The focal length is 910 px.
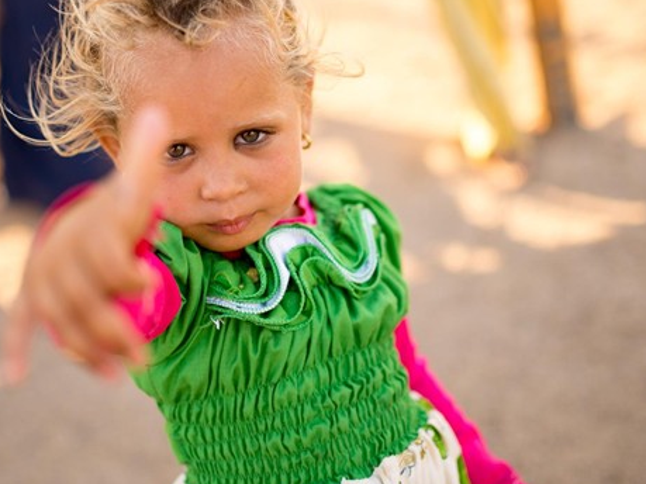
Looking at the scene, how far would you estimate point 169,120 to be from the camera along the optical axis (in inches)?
48.9

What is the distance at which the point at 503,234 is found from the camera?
3667 millimetres

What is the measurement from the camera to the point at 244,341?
134 centimetres

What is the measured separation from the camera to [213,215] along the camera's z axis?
129cm

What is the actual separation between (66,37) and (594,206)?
2.67 m

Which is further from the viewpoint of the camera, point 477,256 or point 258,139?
point 477,256

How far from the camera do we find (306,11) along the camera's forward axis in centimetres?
153

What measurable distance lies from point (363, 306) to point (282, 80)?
37 centimetres

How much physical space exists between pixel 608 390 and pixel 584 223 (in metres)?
1.05

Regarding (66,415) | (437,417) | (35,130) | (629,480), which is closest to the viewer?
(437,417)

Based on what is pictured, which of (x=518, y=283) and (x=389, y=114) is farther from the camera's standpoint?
(x=389, y=114)

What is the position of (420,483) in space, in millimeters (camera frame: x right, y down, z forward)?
(155, 385, 1467)

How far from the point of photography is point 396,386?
58.2 inches

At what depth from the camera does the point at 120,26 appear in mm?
1290

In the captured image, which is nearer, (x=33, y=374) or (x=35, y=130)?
(x=33, y=374)

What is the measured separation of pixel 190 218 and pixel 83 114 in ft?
0.87

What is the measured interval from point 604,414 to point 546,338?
437 millimetres

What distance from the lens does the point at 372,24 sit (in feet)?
21.6

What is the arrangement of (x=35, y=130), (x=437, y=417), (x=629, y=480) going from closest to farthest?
1. (x=437, y=417)
2. (x=629, y=480)
3. (x=35, y=130)

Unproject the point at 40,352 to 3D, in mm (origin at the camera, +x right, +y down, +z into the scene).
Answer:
(-1115, 435, 3599)

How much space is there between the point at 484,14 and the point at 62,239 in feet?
11.6

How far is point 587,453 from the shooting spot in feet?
8.07

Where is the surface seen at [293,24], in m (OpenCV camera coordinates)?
(-0.05, -0.34, 1.43)
